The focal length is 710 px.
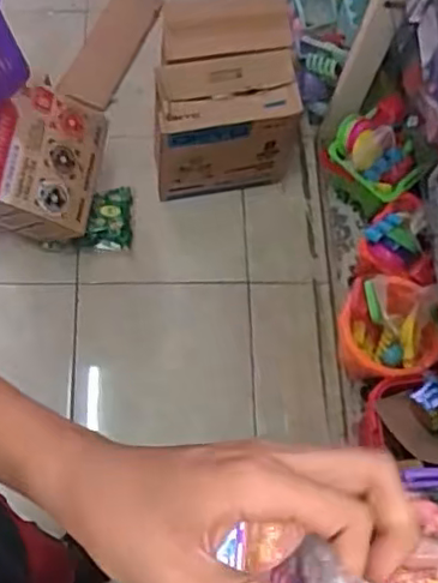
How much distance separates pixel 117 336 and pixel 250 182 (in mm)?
470

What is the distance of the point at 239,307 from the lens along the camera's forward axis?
5.329 ft

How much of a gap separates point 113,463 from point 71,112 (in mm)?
1234

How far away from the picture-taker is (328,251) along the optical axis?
1.652 m

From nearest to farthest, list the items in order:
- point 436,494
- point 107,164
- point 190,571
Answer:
point 190,571, point 436,494, point 107,164

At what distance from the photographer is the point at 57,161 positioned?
1442 mm

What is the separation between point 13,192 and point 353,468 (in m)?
1.170

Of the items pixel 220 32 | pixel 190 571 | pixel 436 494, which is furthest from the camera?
pixel 220 32

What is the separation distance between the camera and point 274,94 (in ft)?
4.802

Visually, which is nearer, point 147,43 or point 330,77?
point 330,77

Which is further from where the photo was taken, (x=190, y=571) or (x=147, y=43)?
(x=147, y=43)

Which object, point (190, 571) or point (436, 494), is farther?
point (436, 494)

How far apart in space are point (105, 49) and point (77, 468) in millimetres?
1650

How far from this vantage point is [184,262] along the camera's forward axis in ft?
5.348

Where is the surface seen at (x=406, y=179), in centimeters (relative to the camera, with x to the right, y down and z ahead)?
(37.4, -23.0, 150.7)

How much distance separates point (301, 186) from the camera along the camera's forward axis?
1.724 m

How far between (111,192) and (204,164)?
9.66 inches

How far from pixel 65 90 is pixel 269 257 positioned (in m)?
0.676

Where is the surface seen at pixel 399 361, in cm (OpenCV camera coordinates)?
(31.7, 12.5, 132.7)

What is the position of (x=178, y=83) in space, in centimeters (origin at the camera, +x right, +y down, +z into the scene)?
(-8.6, -42.3, 144.0)

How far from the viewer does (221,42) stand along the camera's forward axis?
5.077 feet

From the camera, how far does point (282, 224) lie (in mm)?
1657

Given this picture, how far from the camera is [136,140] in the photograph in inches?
68.04
